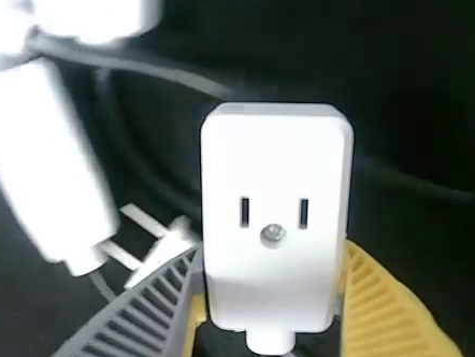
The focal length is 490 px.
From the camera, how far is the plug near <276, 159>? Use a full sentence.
Seen from the camera, the plug near <276, 159> lies at a depth of 9.8 centimetres.
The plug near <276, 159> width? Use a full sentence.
To grasp the plug near <276, 159>, the gripper must open about 3.0 centimetres.
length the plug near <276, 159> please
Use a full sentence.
Measured along its longest side, the plug near <276, 159> is about 5.8 centimetres.
